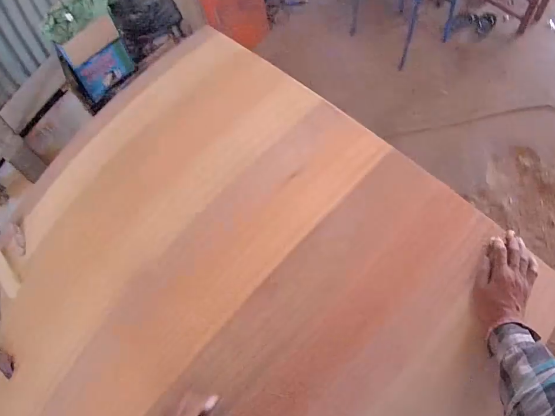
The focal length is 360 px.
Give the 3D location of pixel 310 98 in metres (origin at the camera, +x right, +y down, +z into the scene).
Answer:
(0.061, -0.223, 0.717)

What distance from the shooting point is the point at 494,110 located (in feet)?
4.994

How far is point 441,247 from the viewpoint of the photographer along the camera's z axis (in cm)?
55.3

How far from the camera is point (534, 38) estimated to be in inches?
66.44

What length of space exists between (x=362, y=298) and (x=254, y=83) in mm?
504

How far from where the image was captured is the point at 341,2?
186.7 cm

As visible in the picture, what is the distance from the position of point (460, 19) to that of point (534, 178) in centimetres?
113.5

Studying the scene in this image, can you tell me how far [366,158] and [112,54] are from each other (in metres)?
1.460

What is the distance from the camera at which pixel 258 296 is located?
1.906 feet

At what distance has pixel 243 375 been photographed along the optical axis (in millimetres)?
526

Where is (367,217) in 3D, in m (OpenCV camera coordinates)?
(0.153, 0.016, 0.600)

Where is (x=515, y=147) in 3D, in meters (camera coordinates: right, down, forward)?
(1.087, -0.296, 1.404)

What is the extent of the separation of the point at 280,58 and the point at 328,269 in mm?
1582

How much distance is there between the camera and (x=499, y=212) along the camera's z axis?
4.326 ft

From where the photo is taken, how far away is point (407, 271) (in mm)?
552

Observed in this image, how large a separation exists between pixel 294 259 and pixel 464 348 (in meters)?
0.314

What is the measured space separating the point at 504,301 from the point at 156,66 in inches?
37.11

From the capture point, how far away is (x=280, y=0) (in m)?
1.852
